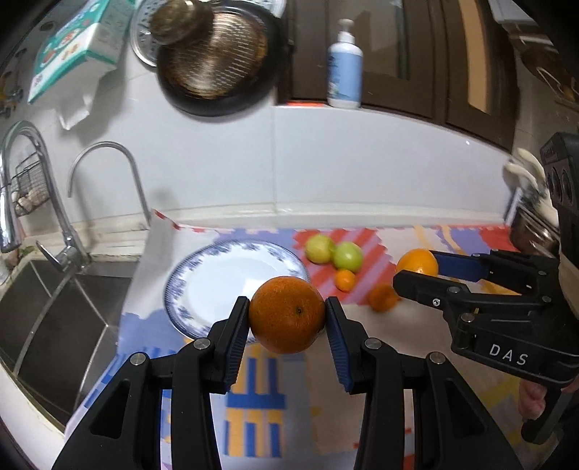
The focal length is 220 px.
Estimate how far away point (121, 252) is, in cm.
40.6
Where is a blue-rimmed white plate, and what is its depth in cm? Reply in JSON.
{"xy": [203, 287], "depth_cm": 32.0}
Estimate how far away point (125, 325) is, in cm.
27.1
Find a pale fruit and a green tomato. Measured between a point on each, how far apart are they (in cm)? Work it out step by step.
Pale fruit: pixel (320, 247), depth ≈ 34.8 cm
Green tomato: pixel (348, 256), depth ≈ 32.8 cm
Offset across the image ≈ 4.3 cm
Depth offset = 34.8 - 32.8 = 2.0 cm
Distance = sqrt(offset across the image^2 + depth offset^2) = sqrt(4.3^2 + 2.0^2) = 4.7 cm
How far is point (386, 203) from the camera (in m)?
0.435
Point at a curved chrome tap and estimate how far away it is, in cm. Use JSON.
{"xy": [135, 175], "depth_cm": 28.2}
